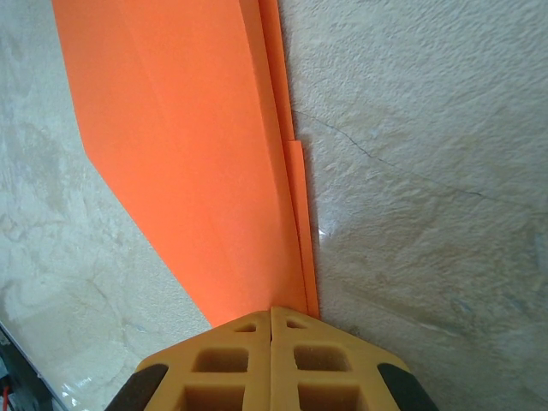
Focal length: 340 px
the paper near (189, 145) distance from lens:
93 millimetres
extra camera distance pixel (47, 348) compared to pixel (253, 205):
167 millimetres
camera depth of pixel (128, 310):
149 millimetres
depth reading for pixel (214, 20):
74 millimetres
